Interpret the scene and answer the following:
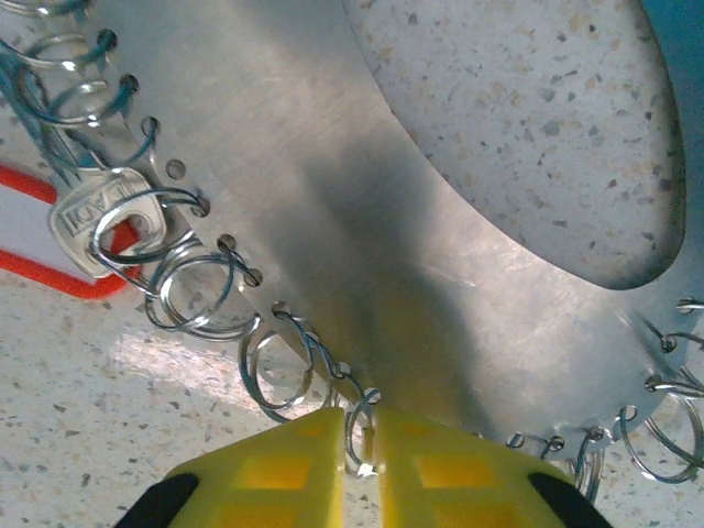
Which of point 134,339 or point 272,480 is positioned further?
point 134,339

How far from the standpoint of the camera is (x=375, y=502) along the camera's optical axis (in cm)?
11.5

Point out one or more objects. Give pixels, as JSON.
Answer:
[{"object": "keyring", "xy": [314, 342]}]

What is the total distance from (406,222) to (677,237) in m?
0.06

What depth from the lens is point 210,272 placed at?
4.04 inches

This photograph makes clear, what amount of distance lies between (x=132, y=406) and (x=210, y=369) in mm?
24

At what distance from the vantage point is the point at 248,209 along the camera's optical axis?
3.90 inches

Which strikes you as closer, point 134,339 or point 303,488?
point 303,488

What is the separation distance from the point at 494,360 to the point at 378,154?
2.18 inches

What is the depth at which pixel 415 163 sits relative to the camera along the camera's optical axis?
0.10m

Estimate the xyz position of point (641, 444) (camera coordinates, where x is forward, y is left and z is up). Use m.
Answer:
(0.110, -0.074, -0.045)

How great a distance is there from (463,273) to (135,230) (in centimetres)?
7.8

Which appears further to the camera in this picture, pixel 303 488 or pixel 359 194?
pixel 359 194

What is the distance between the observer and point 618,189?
0.10 meters

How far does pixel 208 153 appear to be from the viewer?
0.10 m

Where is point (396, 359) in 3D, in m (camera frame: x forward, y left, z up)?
(0.103, -0.010, -0.022)

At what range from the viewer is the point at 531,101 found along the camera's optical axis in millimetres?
92

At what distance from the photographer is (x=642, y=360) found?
0.332 feet
